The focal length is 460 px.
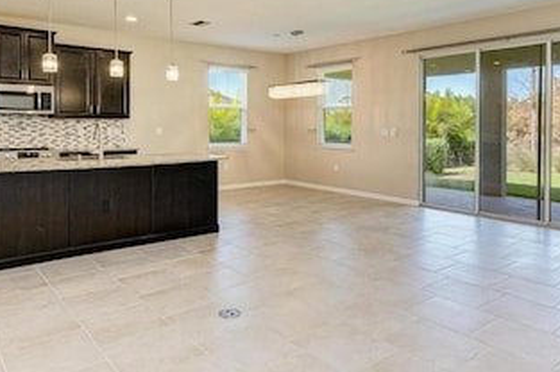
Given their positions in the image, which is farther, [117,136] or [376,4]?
[117,136]

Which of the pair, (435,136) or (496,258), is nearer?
(496,258)

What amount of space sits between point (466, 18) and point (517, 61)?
3.04 feet

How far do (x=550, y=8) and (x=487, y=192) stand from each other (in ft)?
8.35

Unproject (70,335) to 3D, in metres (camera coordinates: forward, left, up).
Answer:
(2.94, 1.29, -0.89)

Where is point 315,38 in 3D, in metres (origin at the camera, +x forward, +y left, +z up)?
(7.73, -0.61, 2.60)

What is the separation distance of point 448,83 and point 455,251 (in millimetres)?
3108

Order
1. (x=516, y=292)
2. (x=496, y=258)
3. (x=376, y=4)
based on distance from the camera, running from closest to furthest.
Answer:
(x=516, y=292), (x=496, y=258), (x=376, y=4)

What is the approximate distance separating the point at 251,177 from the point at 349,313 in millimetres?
6122

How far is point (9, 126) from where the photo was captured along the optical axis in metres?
6.18

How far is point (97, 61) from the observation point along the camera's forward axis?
6.62 metres

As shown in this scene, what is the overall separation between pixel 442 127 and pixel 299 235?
313cm

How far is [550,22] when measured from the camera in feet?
18.4

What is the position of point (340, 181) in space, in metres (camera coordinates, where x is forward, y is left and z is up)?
(8.71, -1.12, 0.15)

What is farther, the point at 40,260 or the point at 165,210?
the point at 165,210

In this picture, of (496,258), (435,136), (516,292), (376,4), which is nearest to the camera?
(516,292)

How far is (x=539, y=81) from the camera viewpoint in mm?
5854

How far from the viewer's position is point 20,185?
4.18 metres

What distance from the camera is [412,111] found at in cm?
734

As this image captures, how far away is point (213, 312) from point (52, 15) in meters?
4.97

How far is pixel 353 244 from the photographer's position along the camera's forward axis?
16.8ft

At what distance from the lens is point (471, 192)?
684 cm

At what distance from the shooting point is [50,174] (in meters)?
4.35
